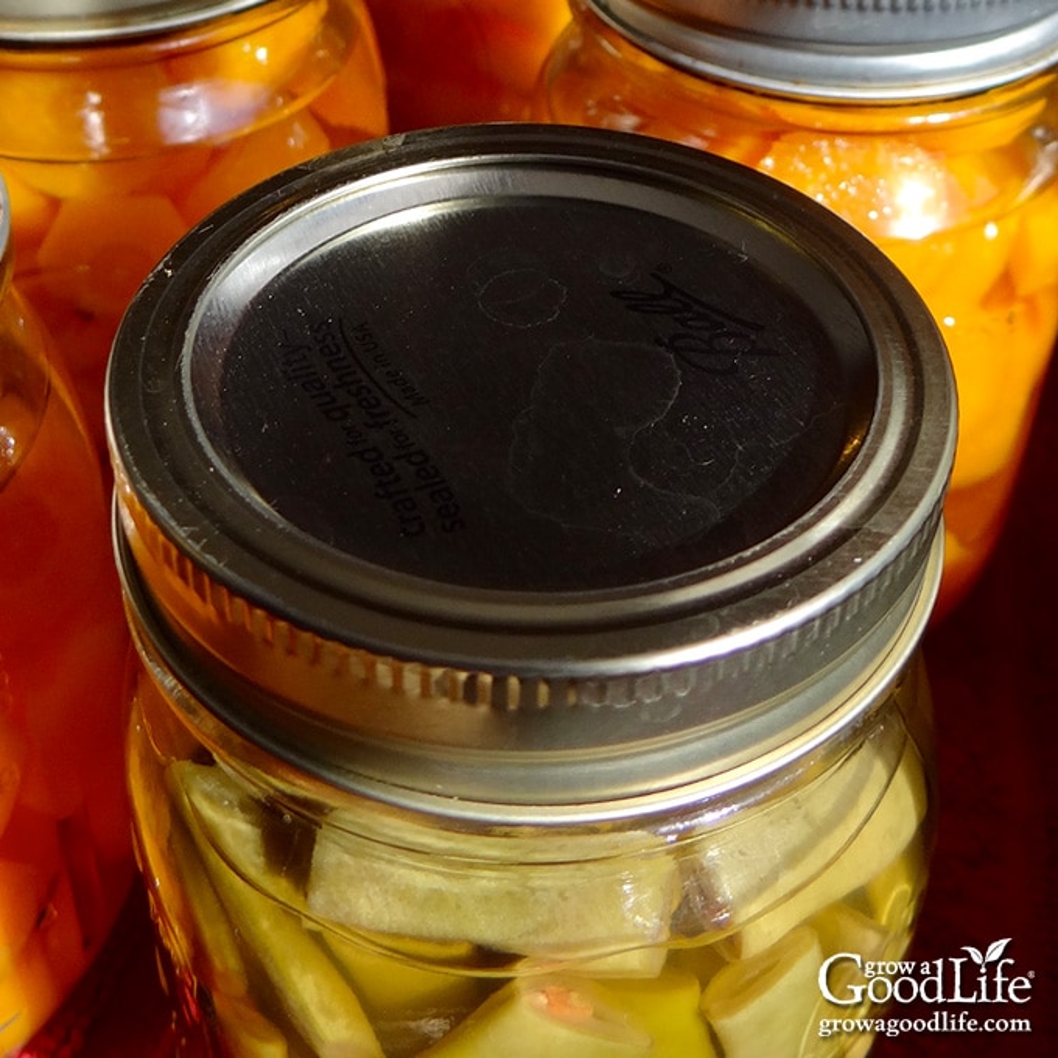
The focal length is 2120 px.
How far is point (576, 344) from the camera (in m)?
0.192
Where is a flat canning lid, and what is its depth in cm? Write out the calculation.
Pixel: (525, 461)
Edge pixels: (114, 455), (948, 467)
Apparent span = sqrt((948 - 114)^2 + (467 - 455)^2) = 834 px
Actual span ≈ 7.1 cm
Depth = focal length * actual span / apparent span = 2120 * 7.1 / 834 = 18.0 cm
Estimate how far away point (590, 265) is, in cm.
20.0
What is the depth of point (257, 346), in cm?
19.0
